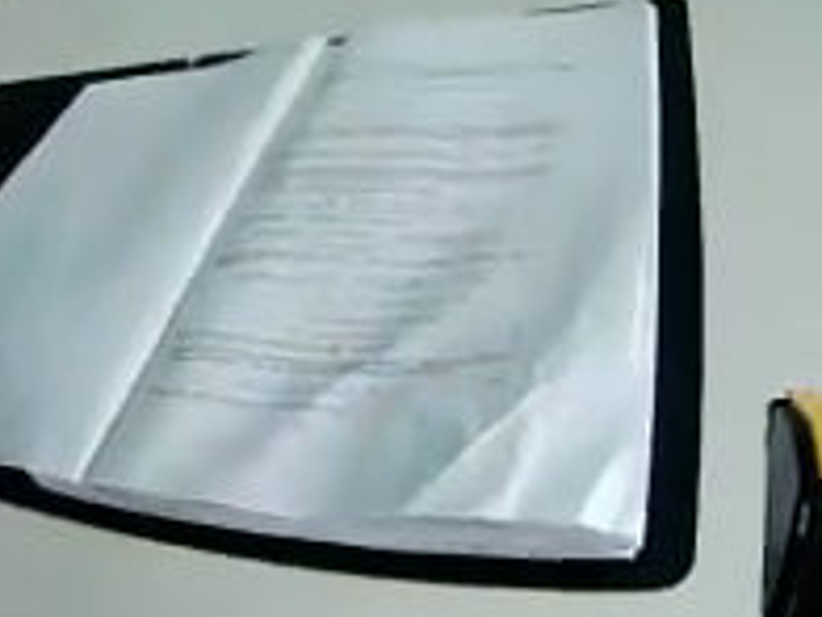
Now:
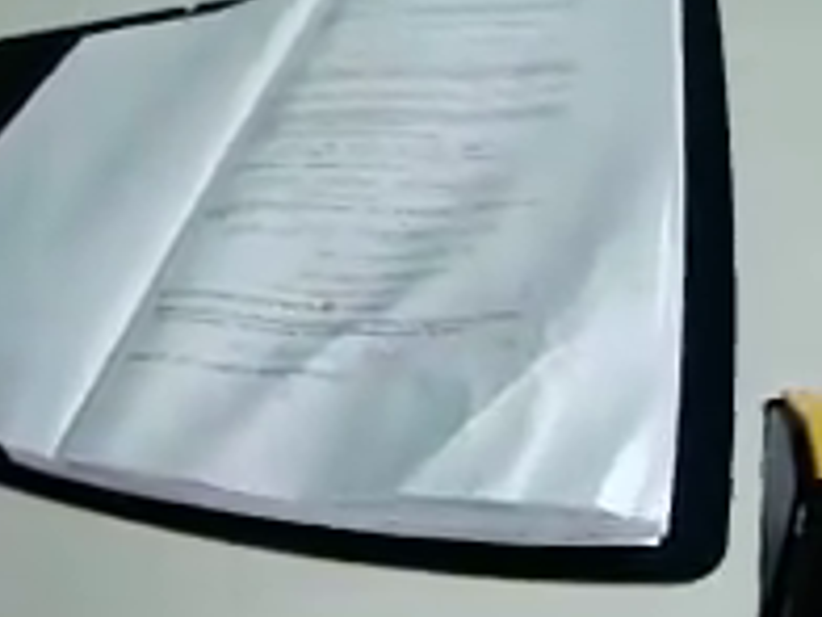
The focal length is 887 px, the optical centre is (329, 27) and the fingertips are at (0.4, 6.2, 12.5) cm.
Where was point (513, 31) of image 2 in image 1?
[501, 94]
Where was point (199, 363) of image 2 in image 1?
[214, 398]
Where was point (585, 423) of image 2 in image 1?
[568, 452]
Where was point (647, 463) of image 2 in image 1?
[625, 486]
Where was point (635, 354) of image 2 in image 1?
[613, 391]
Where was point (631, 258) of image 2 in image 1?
[610, 305]
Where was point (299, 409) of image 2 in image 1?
[310, 440]
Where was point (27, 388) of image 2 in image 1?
[51, 419]
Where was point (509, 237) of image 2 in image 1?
[499, 286]
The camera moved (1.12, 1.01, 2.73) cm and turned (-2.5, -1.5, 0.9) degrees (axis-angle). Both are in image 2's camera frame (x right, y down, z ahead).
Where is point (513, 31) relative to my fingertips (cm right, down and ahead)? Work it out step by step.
Match in image 1: (501, 94)
Lens distortion: small
Corrected for the turn = (501, 94) rotated by (2.5, 1.5, -0.9) degrees = (526, 53)
Shift in y = 53 − 31 = 22 px
Pixels from centre = 53 − 27 = 26 px
Depth = (focal length × move down − pixels from centre × move ahead) ÷ shift = (887 × 1.01 − 26 × 2.73) ÷ 22 = (895.87 − 70.98) ÷ 22 = 824.89 ÷ 22 = 37.5 cm
Right of the camera = (x − centre x) × depth ÷ focal length = (513 − 329) × 37.5 ÷ 887 = 7.8 cm
Down from the camera = (y − centre y) × depth ÷ focal length = (31 − 27) × 37.5 ÷ 887 = 0.2 cm
Offset = (right, down, depth) − fingertips = (7.8, 0.2, 37.5) − (0.4, 6.2, 12.5) = (7.4, -6.0, 25.0) cm
Between the fingers? no
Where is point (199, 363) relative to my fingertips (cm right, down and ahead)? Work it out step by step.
Match in image 1: (214, 398)
Lens distortion: noticeable, but triangulation still works here
Corrected for the turn = (214, 398) rotated by (2.5, 1.5, -0.9) degrees = (245, 354)
Shift in x = 245 − 199 = 46 px
Pixels from centre = 245 − 329 = -84 px
Depth = (focal length × move right − pixels from centre × move ahead) ÷ shift = (887 × 1.12 − (-84) × 2.73) ÷ 46 = (993.44 − (-229.32)) ÷ 46 = 1222.76 ÷ 46 = 26.6 cm
Right of the camera ≈ -4.1 cm
Down from the camera ≈ 10.6 cm
Offset = (right, down, depth) − fingertips = (-4.1, 10.6, 26.6) − (0.4, 6.2, 12.5) = (-4.5, 4.4, 14.1) cm
Between the fingers? no
